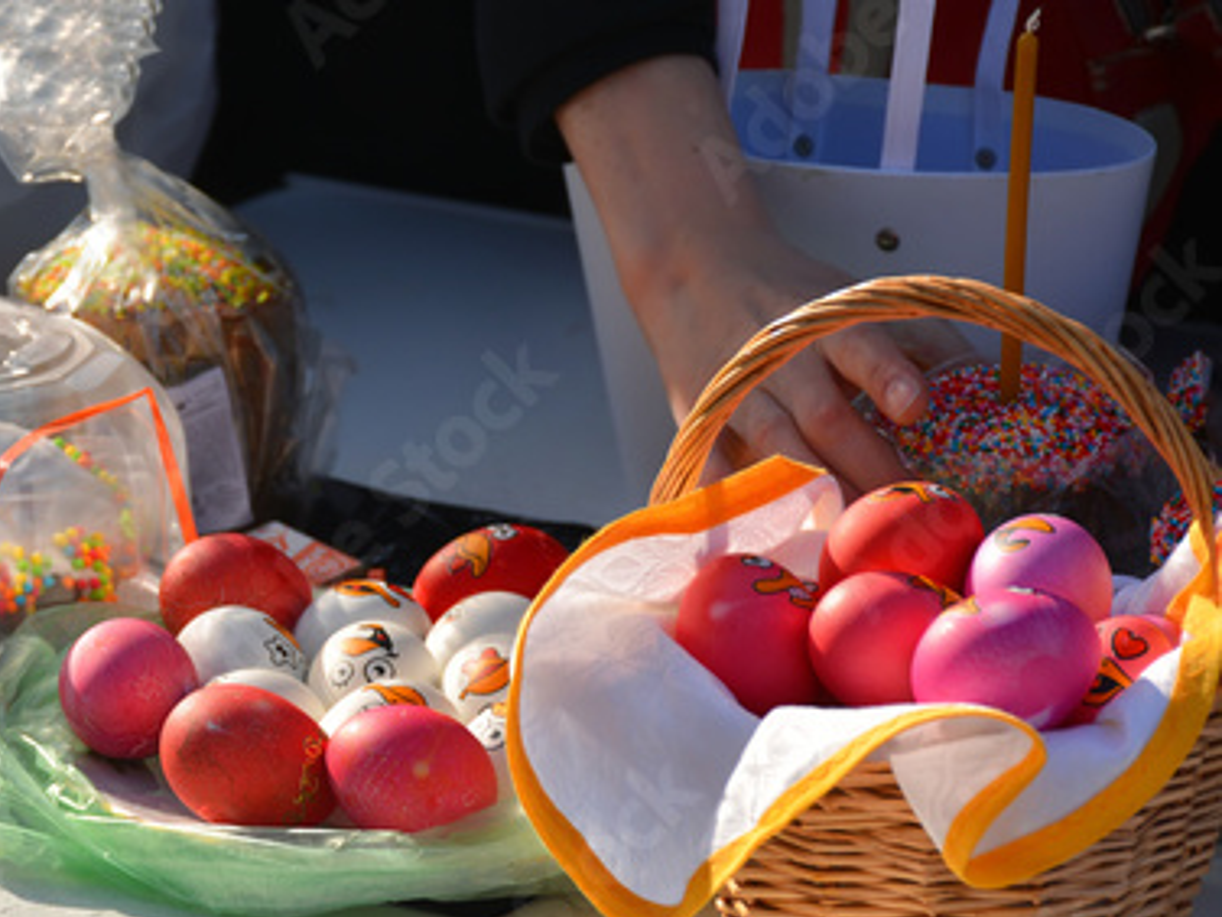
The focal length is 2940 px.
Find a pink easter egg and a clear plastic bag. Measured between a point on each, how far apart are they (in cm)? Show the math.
Pink easter egg: at (1009, 655), depth ≈ 87.7 cm
Clear plastic bag: at (141, 821), depth ≈ 98.7 cm
Offset across the image ≈ 27.5 cm
Depth offset = 98.7 - 87.7 = 11.0 cm
Distance = sqrt(offset across the image^2 + depth offset^2) = sqrt(27.5^2 + 11.0^2) = 29.6 cm
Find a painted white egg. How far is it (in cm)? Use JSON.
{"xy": [385, 697], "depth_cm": 101.1}
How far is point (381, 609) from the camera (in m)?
1.08
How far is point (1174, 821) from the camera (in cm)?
89.4
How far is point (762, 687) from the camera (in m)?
0.93
